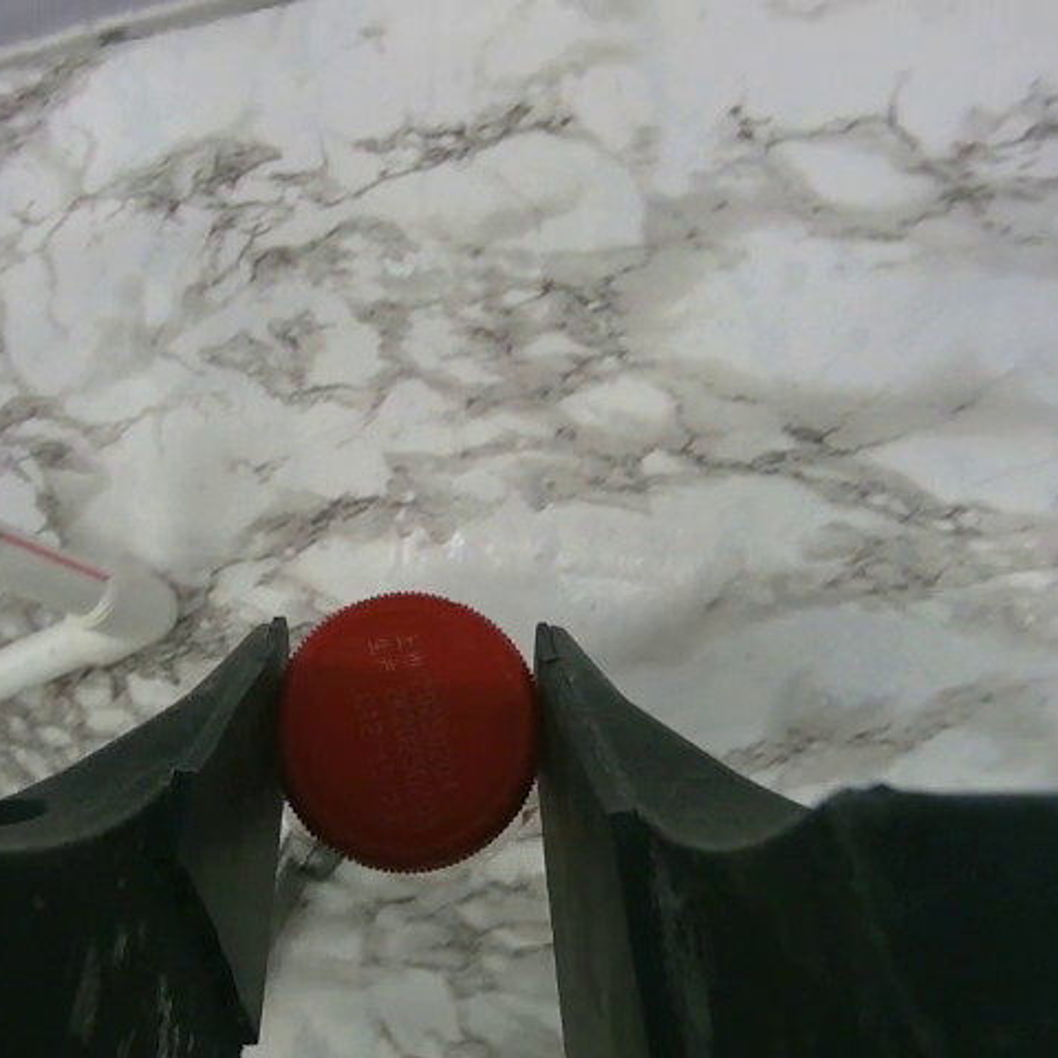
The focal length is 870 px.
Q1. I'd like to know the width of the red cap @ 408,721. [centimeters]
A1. 3.6 cm

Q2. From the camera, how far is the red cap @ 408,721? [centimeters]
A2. 12.1 cm

